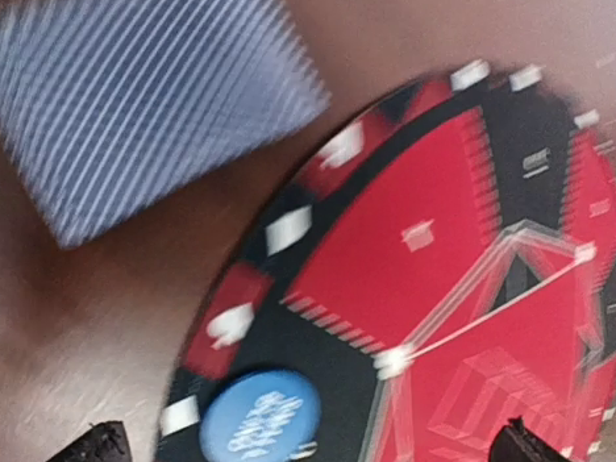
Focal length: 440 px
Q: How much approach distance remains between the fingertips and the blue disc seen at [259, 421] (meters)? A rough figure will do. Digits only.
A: 0.06
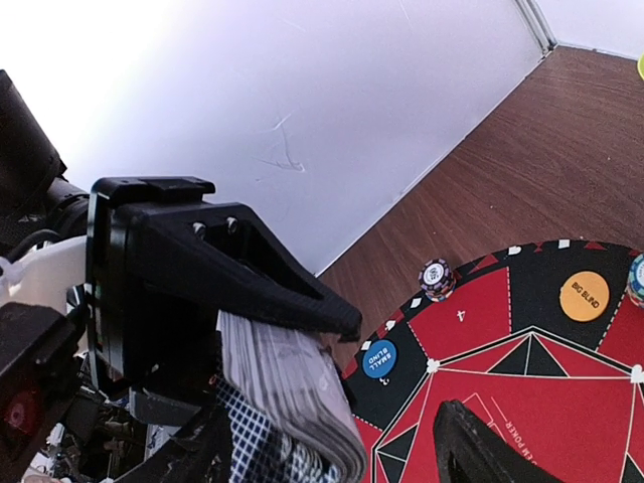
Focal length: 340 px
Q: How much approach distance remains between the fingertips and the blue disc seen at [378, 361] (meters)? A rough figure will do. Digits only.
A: 0.23
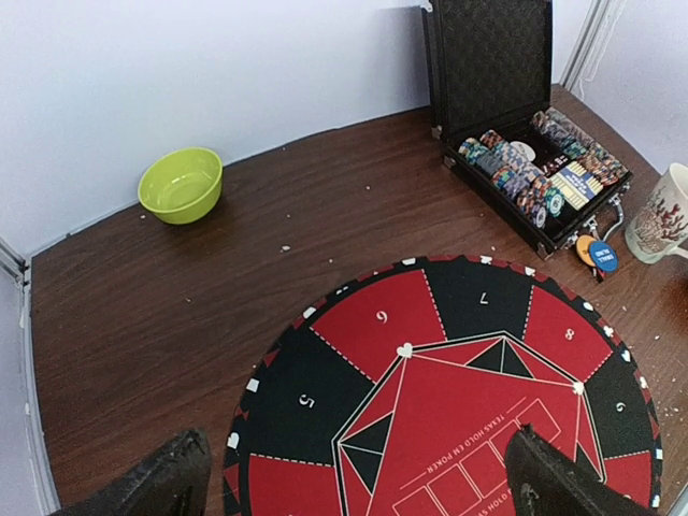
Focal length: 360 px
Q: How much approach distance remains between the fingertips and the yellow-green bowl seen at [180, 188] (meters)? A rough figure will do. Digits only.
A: 0.37
